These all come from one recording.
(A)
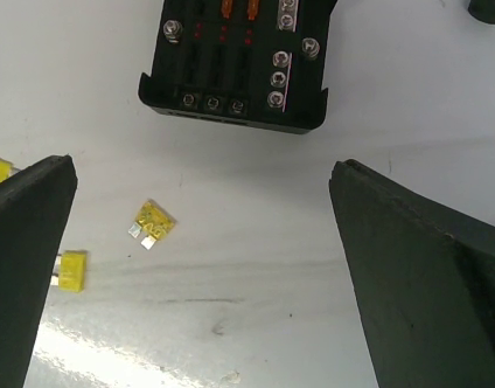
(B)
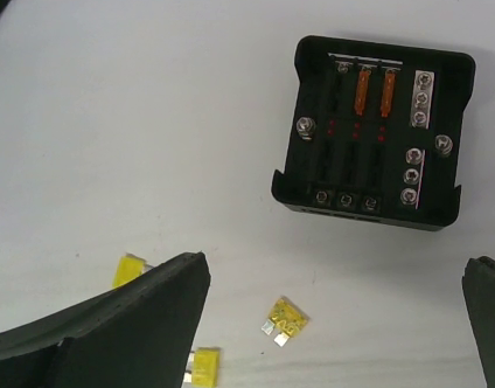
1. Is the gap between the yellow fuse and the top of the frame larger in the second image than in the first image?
yes
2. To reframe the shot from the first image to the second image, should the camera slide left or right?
left
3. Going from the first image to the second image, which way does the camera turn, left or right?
left
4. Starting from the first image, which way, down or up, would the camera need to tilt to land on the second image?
up
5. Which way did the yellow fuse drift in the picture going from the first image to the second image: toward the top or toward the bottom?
toward the bottom
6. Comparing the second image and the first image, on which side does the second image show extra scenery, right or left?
left
